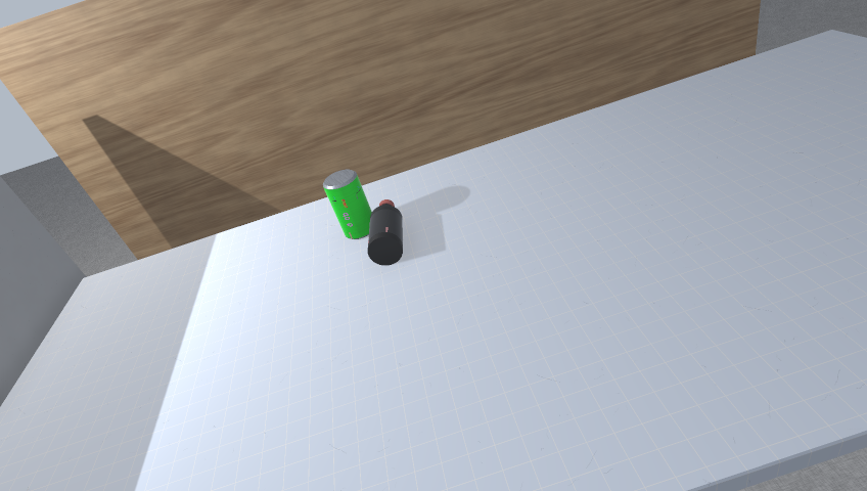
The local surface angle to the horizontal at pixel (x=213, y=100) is 90 degrees.
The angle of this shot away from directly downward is 55 degrees.
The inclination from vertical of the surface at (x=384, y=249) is 0 degrees.
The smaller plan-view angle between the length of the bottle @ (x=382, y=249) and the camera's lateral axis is 87 degrees.
